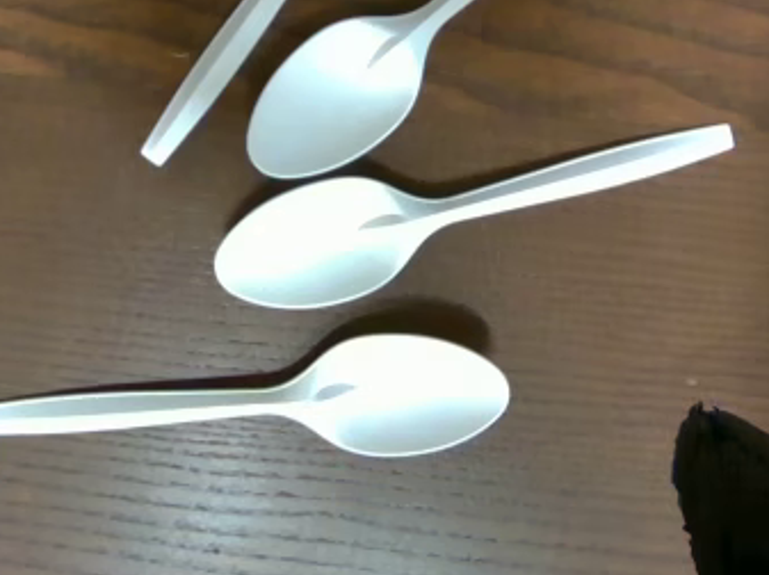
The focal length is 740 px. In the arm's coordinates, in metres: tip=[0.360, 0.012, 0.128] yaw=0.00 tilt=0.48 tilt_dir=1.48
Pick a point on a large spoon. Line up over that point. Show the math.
Large spoon: pixel (395, 395)
Where the gripper would land: (299, 309)
Offset right in the picture ≈ 0.029 m
Offset up in the picture ≈ -0.026 m
Picture right, in the arm's axes = (cos(yaw), sin(yaw)) = (cos(0.00), sin(0.00)) = (1.000, 0.000)
Picture up, in the arm's axes = (-sin(yaw), cos(yaw)) = (0.000, 1.000)
Move = offset right × picture right + offset up × picture up = 0.029 × (1.000, 0.000) + (-0.026) × (0.000, 1.000) = (0.029, -0.026) m
Target = tip + move = (0.360, 0.012) + (0.029, -0.026) = (0.389, -0.014) m
Distance to move = √(0.029² + (-0.026)²) = 0.039 m
Already lined up (within 0.02 m)? 0.039 ≥ 0.02, so no
